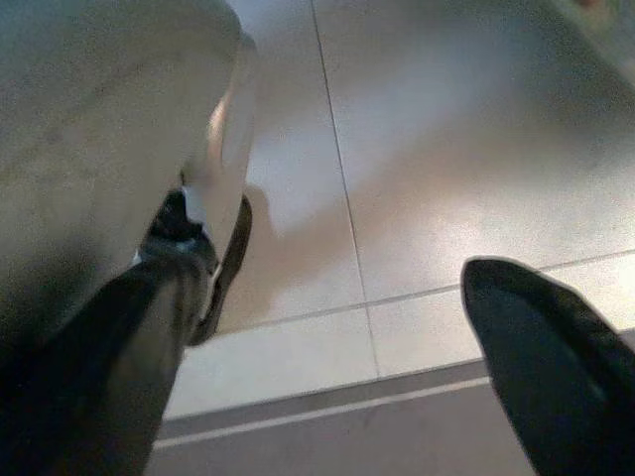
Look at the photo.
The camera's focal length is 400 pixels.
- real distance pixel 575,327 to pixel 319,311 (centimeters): 53.6
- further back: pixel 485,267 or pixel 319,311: pixel 319,311
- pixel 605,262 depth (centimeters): 57.0
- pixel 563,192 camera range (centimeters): 56.6
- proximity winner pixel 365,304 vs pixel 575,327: pixel 575,327
